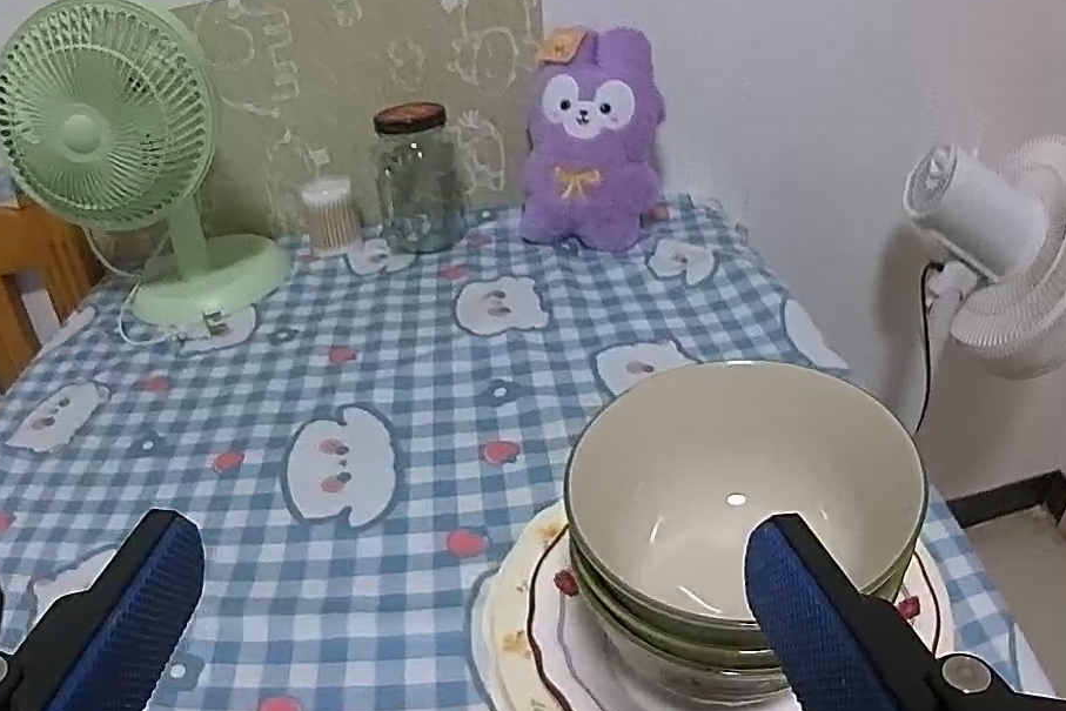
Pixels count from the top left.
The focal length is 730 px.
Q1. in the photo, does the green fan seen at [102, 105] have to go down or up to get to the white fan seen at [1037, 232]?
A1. down

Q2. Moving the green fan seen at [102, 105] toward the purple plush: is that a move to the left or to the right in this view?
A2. right

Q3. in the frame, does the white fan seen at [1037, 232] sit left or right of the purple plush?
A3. right

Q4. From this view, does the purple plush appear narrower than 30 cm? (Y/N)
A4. Y

